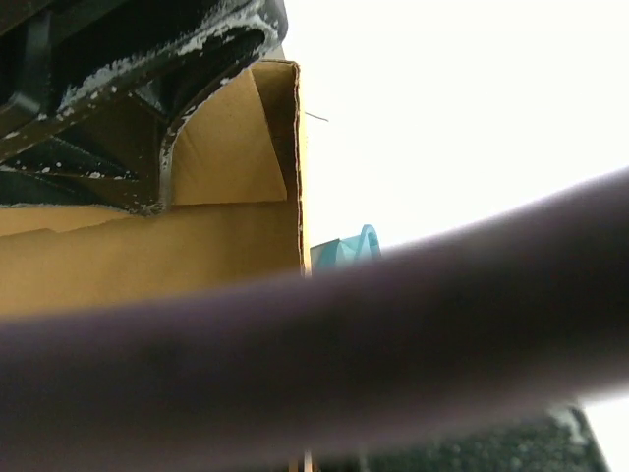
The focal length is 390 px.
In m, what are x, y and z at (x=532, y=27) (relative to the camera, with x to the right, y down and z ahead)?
(0.298, -0.291, 0.521)

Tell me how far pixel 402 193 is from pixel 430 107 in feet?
0.561

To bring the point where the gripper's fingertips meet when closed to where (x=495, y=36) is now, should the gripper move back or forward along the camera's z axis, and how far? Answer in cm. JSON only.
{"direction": "forward", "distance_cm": 38.9}

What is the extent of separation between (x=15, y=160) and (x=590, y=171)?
75.0 centimetres

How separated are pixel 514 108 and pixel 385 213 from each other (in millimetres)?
291

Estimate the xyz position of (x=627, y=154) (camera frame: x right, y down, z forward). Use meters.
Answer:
(0.486, -0.131, 0.591)

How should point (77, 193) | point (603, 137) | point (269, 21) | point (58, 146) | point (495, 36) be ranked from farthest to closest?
point (603, 137)
point (495, 36)
point (77, 193)
point (58, 146)
point (269, 21)

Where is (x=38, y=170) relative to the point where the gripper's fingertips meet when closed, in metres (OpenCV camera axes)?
(-0.069, -0.038, -0.049)

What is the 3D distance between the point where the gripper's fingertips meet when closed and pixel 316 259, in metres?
0.519

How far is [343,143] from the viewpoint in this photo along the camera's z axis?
0.700 meters

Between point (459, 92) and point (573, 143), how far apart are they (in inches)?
7.81

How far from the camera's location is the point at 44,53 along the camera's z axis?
0.079 meters

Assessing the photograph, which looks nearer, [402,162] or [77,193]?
[77,193]

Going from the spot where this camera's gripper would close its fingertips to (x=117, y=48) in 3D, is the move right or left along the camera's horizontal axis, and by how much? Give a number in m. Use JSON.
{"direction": "left", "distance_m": 0.034}

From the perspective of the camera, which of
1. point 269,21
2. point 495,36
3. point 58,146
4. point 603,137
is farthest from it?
point 603,137

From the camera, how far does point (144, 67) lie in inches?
2.79

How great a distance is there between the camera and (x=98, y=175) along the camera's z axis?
4.56 inches

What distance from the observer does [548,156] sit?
62.5 cm

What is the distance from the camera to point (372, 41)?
1.901ft

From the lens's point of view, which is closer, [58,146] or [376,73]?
[58,146]

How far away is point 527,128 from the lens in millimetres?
606

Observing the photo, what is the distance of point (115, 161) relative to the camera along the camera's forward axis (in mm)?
119

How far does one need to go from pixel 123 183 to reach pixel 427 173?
2.087 ft

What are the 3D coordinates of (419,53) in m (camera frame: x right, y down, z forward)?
(0.158, -0.280, 0.576)

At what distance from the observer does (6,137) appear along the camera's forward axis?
80 mm

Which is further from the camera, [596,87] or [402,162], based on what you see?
[402,162]

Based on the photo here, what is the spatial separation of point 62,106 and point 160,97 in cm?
2.0
